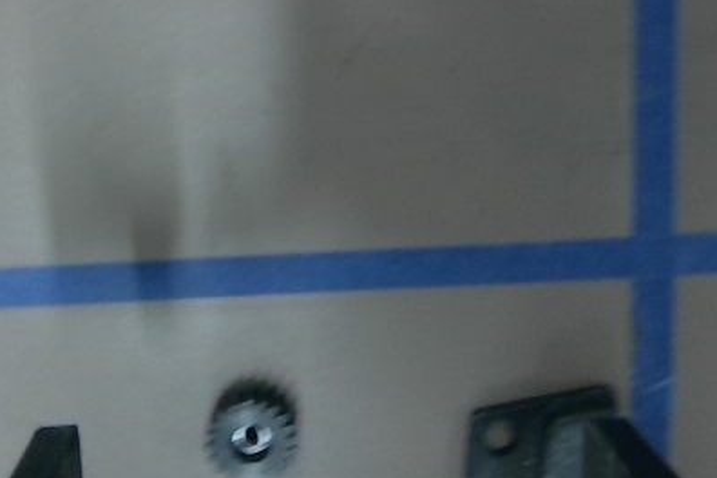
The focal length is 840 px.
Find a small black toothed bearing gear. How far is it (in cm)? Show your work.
Position in the image: (254, 413)
Opposite edges: (231, 477), (276, 388)
Apparent size = sqrt((276 - 231)**2 + (477 - 388)**2) = 100 px
True size ~ 2.6 cm
Depth = focal length * true size / apparent size = 840 * 2.6 / 100 = 21.8 cm
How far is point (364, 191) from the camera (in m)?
0.203
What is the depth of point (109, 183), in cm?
20.4
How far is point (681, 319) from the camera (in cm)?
20.6
